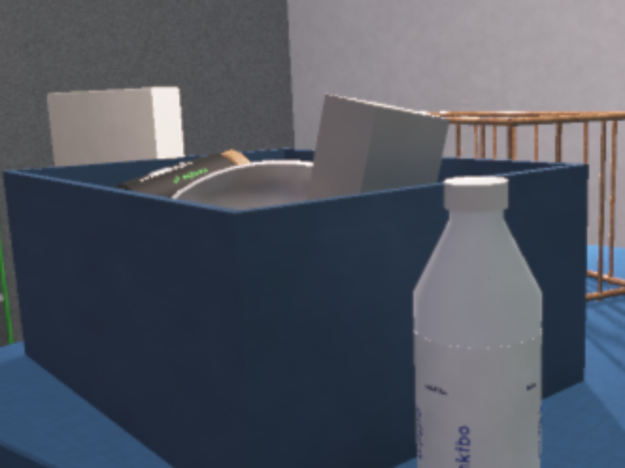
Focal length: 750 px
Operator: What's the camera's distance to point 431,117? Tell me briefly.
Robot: Close to 51.8 centimeters.
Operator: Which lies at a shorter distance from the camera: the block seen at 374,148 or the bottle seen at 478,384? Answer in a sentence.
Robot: That's the bottle.
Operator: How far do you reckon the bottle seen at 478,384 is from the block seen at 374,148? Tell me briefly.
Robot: Around 21.0 centimeters, point to point.
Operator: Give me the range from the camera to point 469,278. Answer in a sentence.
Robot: It's about 34.1 centimeters away.
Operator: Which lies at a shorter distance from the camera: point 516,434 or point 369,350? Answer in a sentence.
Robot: The closer one is point 516,434.
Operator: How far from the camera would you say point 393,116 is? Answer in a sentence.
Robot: The depth is 50.5 centimeters.
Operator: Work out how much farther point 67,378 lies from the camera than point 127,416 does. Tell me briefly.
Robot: About 9.9 centimeters.
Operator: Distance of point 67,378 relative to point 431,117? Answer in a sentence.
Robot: The distance is about 36.0 centimeters.
